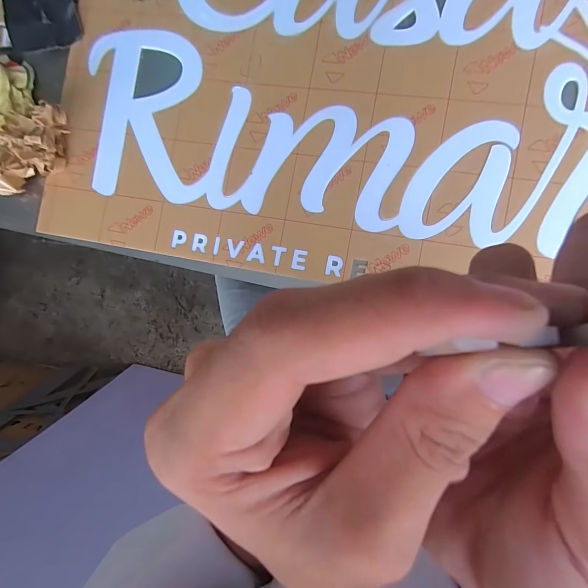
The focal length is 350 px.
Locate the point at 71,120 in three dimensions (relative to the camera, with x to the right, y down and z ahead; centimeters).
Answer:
(-37.0, -28.8, 58.3)

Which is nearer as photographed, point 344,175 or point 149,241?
point 344,175

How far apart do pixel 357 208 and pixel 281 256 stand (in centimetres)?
13.1

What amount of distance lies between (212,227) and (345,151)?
0.750ft

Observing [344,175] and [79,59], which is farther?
[79,59]

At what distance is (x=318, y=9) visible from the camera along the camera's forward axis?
20.49 inches

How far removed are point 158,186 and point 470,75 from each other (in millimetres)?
483

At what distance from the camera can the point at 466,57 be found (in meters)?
0.485

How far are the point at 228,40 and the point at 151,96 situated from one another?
150 millimetres

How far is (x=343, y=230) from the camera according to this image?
50.6 centimetres

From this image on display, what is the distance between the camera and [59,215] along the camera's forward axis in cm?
58.9

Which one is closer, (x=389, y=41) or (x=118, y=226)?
(x=389, y=41)

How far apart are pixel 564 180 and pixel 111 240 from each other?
2.167 ft

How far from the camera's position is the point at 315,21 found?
522 millimetres

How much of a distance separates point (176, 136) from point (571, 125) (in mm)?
558

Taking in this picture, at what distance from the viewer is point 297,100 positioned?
1.711 feet

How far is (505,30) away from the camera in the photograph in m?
0.476

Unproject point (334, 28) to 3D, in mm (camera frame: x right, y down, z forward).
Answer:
(59, -392, 516)

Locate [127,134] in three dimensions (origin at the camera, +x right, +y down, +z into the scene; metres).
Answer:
(-0.271, -0.259, 0.569)

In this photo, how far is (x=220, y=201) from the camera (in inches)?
21.14

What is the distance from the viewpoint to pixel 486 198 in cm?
47.2
